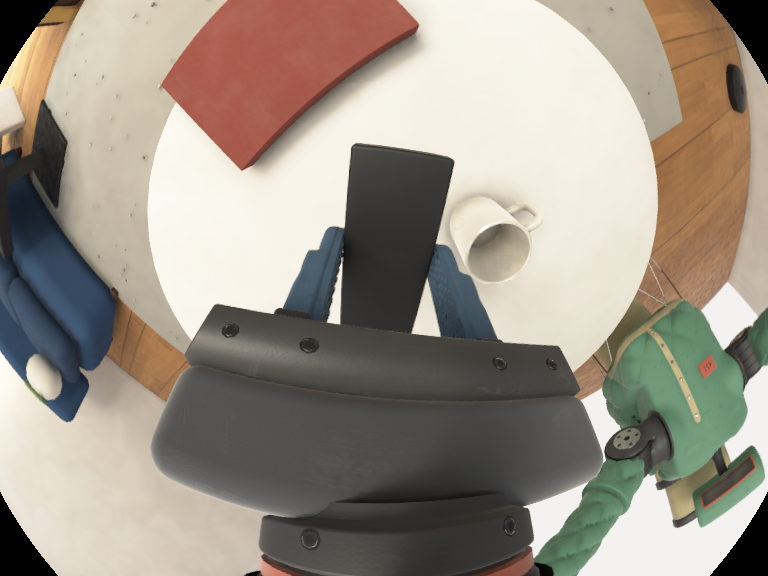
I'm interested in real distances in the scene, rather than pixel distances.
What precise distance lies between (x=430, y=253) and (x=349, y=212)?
0.161ft

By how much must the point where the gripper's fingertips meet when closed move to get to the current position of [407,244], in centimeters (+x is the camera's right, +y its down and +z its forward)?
(1.0, -0.1, -1.3)

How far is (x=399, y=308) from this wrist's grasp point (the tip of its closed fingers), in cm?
3.8

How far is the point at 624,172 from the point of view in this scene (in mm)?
290

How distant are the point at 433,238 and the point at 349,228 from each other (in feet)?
0.146

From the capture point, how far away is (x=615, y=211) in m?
0.337

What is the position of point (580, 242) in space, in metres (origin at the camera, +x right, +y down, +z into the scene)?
(0.359, -0.083, 0.381)

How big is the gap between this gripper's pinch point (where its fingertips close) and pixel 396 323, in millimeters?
51

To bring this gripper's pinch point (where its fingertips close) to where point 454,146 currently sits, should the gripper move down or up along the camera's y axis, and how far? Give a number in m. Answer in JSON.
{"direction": "up", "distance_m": 0.163}

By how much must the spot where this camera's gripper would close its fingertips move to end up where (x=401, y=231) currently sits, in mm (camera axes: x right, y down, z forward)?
(7, -7, -17)

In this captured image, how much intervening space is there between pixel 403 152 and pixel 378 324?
4.24 inches

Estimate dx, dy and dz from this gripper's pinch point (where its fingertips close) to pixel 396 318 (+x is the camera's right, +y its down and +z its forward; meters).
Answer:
(0.006, 0.042, 0.018)

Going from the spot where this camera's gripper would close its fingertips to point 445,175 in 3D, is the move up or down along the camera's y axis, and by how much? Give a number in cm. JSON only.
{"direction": "up", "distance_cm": 3.2}

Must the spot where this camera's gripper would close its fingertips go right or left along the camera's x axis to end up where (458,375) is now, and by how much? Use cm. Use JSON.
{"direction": "right", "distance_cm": 1.6}

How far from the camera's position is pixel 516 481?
0.038 metres

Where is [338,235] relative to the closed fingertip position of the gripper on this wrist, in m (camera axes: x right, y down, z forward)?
(-0.026, -0.005, -0.018)

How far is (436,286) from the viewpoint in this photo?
5.26 inches

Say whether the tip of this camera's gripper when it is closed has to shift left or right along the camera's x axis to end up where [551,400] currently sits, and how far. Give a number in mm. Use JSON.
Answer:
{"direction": "right", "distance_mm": 44}

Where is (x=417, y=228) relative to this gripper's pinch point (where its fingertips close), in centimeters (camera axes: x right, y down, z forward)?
(1.5, -0.9, -1.8)

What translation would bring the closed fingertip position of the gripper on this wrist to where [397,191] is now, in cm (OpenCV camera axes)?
(0.4, -2.5, -3.0)
